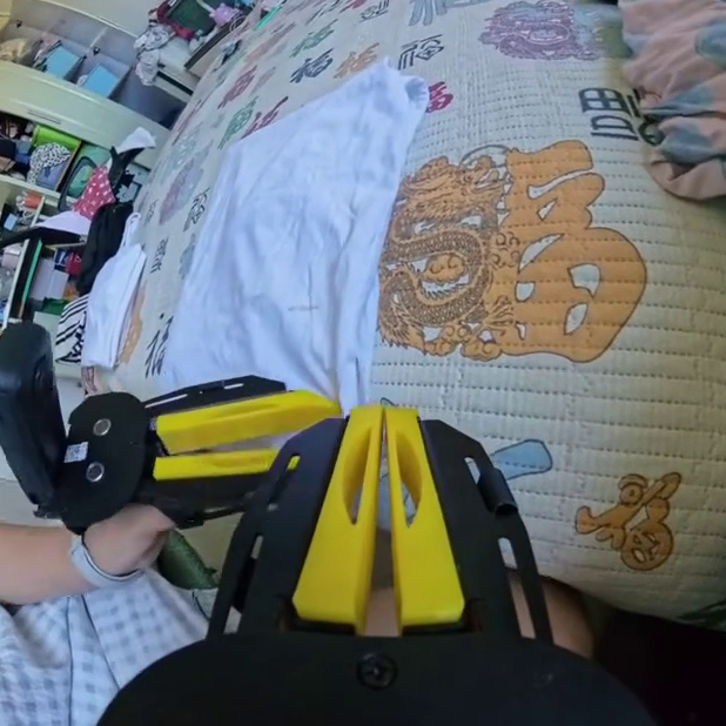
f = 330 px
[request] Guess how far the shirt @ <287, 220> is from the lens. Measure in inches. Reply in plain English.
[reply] 10.9 inches or so.
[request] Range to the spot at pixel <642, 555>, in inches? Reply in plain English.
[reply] Maybe 4.6 inches.
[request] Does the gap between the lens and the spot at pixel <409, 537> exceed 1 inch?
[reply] Yes
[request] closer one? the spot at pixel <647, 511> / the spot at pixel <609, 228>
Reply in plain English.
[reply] The spot at pixel <647, 511>.
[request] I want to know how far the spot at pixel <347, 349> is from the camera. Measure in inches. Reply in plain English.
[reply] Its depth is about 9.2 inches.
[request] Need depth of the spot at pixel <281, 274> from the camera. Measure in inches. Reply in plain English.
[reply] Depth: 10.7 inches.
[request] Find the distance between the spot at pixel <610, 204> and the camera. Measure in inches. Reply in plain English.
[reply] I'd say 6.4 inches.
